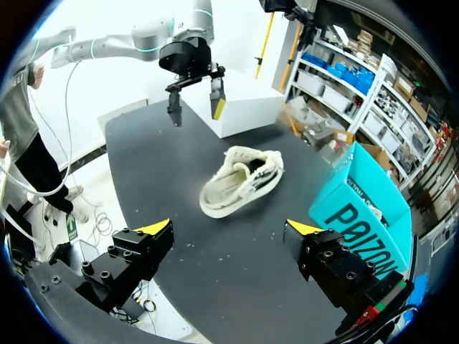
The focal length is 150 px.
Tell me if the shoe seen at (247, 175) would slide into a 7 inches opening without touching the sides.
yes
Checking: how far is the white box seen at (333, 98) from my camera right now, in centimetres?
The white box seen at (333, 98) sits about 151 centimetres away.
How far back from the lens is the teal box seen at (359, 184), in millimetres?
Around 423 millimetres.
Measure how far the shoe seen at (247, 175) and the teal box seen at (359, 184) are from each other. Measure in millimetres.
Roughly 475 millimetres.
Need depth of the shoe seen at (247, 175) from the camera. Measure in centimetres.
Looks like 32 centimetres.
